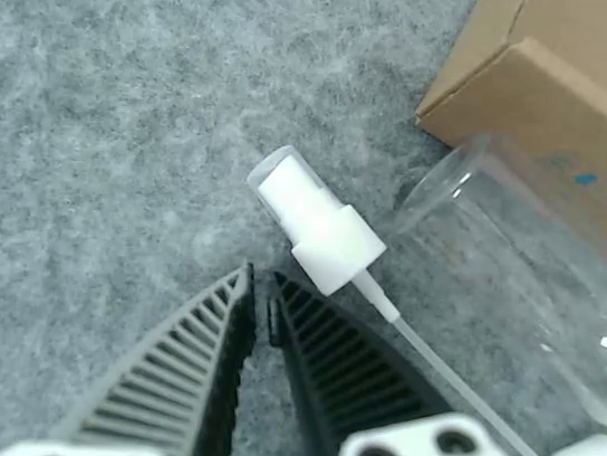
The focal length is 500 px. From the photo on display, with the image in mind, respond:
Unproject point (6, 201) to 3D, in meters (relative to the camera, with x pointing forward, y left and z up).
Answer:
(0.137, 0.080, 0.007)

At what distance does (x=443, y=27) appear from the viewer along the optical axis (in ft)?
0.534

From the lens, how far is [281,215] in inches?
5.33

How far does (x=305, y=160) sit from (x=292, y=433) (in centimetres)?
7.8

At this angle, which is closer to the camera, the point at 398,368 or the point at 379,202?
the point at 398,368

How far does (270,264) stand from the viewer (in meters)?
0.145

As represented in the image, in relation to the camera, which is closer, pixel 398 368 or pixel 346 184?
pixel 398 368

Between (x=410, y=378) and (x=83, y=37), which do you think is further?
(x=83, y=37)

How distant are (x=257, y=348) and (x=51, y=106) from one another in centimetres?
8.8

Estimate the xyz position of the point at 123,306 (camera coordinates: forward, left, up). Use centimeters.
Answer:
(13.7, 4.9, -2.1)

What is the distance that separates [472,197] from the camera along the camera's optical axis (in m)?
0.152

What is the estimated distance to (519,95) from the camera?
0.388ft

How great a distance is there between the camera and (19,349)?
0.432 feet

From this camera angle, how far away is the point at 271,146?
0.149 m

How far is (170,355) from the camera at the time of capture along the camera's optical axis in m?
0.098

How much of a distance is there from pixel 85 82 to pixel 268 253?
0.233ft

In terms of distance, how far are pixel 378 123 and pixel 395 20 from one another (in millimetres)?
35

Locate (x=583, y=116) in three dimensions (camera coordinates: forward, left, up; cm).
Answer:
(11.4, -6.4, 2.5)

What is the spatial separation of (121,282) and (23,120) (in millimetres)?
52

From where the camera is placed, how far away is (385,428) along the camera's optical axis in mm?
77

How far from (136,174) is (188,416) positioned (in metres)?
0.081
